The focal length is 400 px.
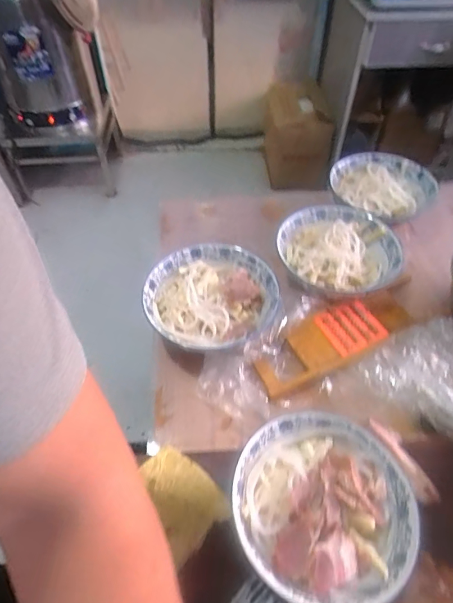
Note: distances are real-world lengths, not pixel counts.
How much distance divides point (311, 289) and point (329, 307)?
1.71 inches

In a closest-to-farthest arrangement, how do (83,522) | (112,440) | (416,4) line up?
(83,522) < (112,440) < (416,4)

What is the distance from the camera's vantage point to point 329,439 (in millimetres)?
468

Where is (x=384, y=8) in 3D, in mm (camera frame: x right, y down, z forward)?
(617, -1148, 1583)

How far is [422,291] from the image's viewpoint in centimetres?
74.0

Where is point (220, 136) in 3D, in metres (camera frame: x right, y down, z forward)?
(-0.042, -1.072, 2.618)

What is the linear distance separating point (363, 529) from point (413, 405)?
0.201 metres

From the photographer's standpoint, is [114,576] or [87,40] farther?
[87,40]

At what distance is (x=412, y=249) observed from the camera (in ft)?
2.996

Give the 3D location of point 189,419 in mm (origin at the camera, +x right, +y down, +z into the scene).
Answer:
(-54, 171, 586)

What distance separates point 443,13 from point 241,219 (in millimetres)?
1351

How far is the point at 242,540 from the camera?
38.4 cm

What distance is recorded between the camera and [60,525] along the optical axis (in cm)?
21.6

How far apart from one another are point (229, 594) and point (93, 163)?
7.410ft

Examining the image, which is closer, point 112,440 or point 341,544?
point 112,440

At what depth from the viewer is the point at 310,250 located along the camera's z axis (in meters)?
0.722

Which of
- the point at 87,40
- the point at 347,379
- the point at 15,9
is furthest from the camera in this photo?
the point at 87,40

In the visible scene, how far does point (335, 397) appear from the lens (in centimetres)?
59.8

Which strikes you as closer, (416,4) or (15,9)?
(416,4)

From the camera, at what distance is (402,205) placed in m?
0.812

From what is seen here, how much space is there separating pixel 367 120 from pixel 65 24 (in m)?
1.532

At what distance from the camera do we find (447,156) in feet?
7.495

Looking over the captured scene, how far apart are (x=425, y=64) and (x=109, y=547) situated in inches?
83.91
